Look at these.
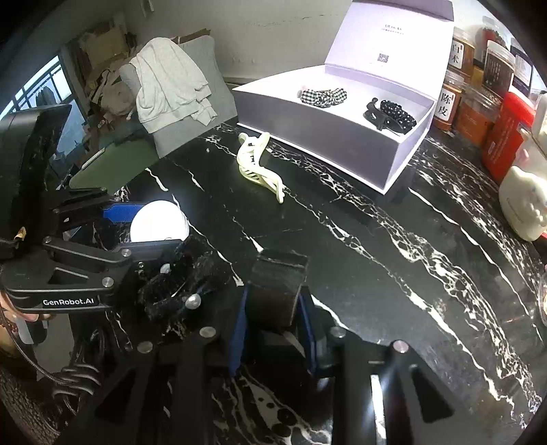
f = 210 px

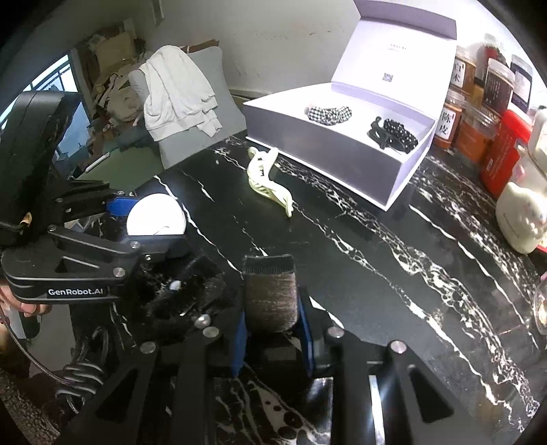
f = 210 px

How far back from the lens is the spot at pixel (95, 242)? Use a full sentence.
The spot at pixel (95, 242) is at a depth of 3.6in.
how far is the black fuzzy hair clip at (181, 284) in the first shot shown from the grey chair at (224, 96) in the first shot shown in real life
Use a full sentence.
The black fuzzy hair clip at (181, 284) in the first shot shown lies at a distance from the grey chair at (224, 96) in the first shot shown of about 37.0in.
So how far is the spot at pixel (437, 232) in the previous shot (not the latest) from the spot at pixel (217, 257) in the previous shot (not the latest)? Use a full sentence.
The distance separating the spot at pixel (437, 232) in the previous shot (not the latest) and the spot at pixel (217, 257) in the previous shot (not the latest) is roughly 7.6in.
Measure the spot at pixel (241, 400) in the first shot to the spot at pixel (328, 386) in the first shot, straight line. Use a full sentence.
The actual distance between the spot at pixel (241, 400) in the first shot and the spot at pixel (328, 386) in the first shot is close to 2.1in.
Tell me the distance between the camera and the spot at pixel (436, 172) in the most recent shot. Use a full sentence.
The depth of the spot at pixel (436, 172) in the most recent shot is 8.9in.
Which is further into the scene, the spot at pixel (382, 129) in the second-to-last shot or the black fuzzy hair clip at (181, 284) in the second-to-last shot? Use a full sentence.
In terms of distance to the camera, between the spot at pixel (382, 129) in the second-to-last shot and the black fuzzy hair clip at (181, 284) in the second-to-last shot the larger belongs to the spot at pixel (382, 129) in the second-to-last shot.
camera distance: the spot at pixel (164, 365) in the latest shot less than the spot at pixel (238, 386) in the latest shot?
Yep
